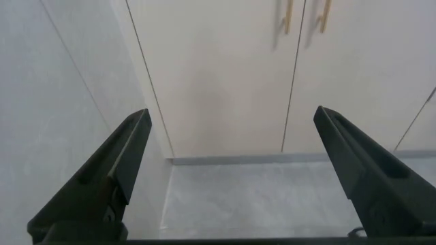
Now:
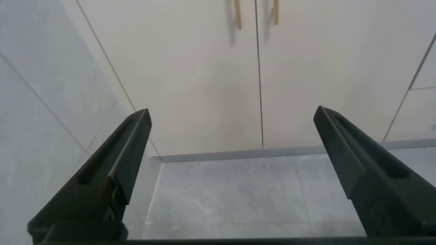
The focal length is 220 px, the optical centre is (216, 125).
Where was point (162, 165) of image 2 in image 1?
[173, 167]
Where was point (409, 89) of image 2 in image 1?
[427, 101]
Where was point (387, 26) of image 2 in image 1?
[418, 43]
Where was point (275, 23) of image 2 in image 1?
[321, 31]
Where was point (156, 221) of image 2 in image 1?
[170, 226]
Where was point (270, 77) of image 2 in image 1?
[303, 83]
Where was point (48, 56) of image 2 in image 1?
[93, 43]
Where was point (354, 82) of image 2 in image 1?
[379, 92]
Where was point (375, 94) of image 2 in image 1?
[394, 106]
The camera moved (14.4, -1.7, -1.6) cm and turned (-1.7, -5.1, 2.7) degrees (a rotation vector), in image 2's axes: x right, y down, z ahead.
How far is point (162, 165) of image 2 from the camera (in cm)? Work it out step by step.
In image 1: (173, 167)
Lens distortion: small
Corrected for the turn = (173, 167) rotated by (1.7, 5.1, -2.7) degrees = (195, 161)
Parallax in x = 195 - 162 = 33 px
Pixels from centre = 195 - 216 = -21 px
Depth = (focal length * move right - pixels from centre * move ahead) / parallax = (220 * 14.4 - (-21) * (-1.6)) / 33 = (3168 - 33.6) / 33 = 3134.4 / 33 = 95.0 cm
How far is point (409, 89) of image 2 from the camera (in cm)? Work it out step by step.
In image 1: (427, 101)
Lens distortion: too large to triangulate
Depth ~ 61.4 cm
